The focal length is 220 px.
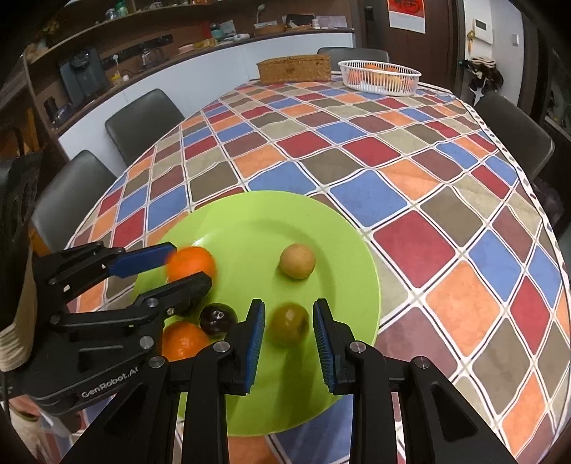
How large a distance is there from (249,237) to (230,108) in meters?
0.507

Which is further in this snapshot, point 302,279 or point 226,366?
point 302,279

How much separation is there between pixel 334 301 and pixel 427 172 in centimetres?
22.4

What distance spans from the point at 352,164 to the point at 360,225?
105 millimetres

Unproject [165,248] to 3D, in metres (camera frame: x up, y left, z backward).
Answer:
(-0.002, 0.096, -0.152)

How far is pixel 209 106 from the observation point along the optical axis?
59.0 cm

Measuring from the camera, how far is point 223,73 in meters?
1.167

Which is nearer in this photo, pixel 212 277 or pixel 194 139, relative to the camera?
pixel 212 277

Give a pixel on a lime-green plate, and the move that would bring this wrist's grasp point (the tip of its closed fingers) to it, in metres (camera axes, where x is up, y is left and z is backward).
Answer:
[250,214], offset (0.068, 0.040, -0.087)

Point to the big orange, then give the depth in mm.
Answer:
(191, 264), 147 mm

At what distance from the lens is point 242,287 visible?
0.591 feet

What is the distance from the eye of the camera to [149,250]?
14.2 cm

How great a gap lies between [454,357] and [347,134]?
1.107 feet

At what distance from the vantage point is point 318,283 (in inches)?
6.71

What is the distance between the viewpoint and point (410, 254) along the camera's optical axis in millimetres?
179

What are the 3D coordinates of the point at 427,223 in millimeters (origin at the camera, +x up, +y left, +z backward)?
(24, -144, -196)

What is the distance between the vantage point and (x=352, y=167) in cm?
26.3

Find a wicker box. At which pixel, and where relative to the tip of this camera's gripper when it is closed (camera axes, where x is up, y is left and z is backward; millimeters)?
[294, 68], offset (641, -19, -440)

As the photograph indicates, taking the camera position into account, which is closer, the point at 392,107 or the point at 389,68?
the point at 392,107

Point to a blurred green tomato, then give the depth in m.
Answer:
[289,323], 0.130 m

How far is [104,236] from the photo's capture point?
10.83 inches
